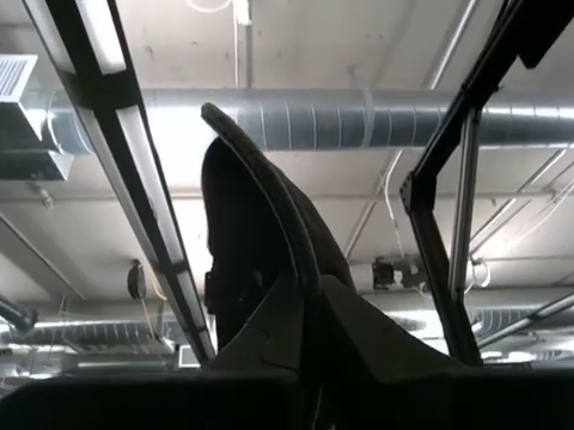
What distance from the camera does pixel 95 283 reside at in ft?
12.115

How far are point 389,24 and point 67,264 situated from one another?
3195mm

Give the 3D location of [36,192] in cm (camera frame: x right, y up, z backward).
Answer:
(-174.2, 15.4, -258.5)

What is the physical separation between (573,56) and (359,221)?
5.394ft

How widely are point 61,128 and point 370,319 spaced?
5.770 ft

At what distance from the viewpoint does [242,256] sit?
13.0 cm

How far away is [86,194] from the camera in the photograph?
2.646 meters

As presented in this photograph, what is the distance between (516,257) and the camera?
12.755ft

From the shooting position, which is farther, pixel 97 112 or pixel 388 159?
pixel 388 159

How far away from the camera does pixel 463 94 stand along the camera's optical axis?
1.771ft

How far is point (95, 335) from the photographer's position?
3853 mm

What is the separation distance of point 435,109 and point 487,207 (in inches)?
71.04

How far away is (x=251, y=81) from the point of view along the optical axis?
195.3 cm

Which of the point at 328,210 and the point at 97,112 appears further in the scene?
the point at 328,210

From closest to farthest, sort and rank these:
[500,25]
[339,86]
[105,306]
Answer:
[500,25]
[339,86]
[105,306]

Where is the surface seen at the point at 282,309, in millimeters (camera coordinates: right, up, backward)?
(-1, -20, -81)

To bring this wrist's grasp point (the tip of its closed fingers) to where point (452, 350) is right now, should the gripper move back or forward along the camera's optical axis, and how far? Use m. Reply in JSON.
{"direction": "forward", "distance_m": 0.494}

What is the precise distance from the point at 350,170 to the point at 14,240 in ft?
8.883

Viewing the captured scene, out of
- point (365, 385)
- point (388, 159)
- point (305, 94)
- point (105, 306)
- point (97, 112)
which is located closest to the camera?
point (365, 385)

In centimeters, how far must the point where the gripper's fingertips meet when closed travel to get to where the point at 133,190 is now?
147.1

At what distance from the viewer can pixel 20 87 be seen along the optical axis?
1.410 meters

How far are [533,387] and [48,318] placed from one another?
14.955 ft

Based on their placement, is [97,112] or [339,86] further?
[339,86]

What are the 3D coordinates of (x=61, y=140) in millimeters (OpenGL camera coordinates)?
(-942, 312, -1563)

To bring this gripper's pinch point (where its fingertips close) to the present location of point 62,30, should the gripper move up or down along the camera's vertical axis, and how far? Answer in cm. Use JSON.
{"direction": "up", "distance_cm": 45.4}

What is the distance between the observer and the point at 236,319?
134 millimetres

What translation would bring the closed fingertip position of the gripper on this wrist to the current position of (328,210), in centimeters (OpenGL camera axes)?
(30.5, 5.2, -287.4)
